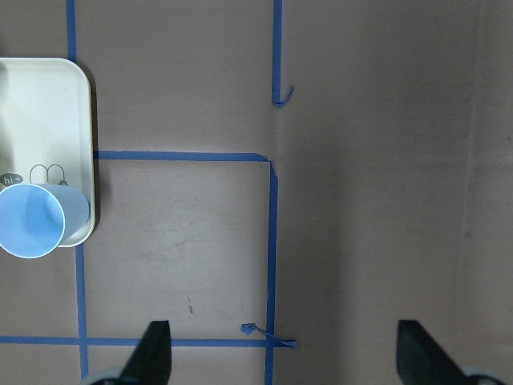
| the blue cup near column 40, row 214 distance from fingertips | 39.3 cm |
